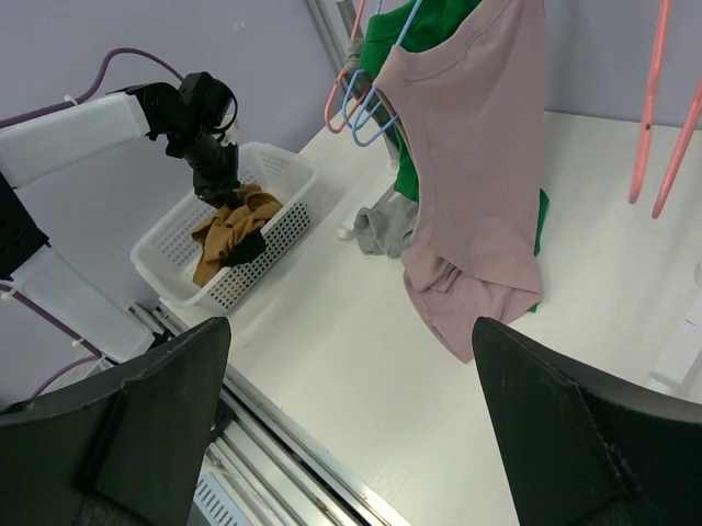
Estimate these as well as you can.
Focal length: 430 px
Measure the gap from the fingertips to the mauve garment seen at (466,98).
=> about 15.8 inches
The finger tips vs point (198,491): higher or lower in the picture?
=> higher
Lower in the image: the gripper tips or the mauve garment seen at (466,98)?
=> the gripper tips
